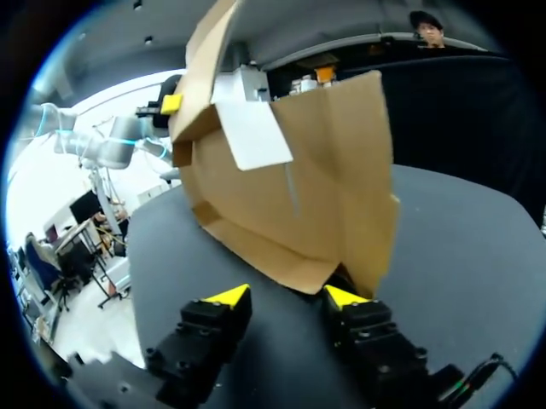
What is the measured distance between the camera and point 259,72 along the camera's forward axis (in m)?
3.000

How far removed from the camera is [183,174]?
278mm

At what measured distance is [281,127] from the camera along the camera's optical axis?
0.103 meters

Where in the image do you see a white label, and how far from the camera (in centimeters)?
(252,131), 8.6 centimeters

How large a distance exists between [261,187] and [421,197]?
0.938 ft

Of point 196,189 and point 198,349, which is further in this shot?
point 196,189

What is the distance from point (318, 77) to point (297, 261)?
3107 mm

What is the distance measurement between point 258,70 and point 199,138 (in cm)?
429.4

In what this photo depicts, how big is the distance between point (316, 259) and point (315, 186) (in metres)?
0.072

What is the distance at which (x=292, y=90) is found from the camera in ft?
9.351

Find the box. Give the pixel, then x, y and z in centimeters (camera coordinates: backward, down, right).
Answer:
(316, 188), at (-11.6, -2.0, 2.0)

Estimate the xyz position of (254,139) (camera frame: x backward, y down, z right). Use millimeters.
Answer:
(-86, -42, -16)

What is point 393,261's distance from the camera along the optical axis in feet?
0.482

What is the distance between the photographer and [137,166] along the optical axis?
6.615ft

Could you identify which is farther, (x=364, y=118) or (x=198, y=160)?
(x=198, y=160)

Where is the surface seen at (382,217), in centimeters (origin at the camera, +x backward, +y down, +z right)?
(-7.7, -0.1, 4.7)

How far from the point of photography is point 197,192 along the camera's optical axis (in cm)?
29.5

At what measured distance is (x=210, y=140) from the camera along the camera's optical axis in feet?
0.621
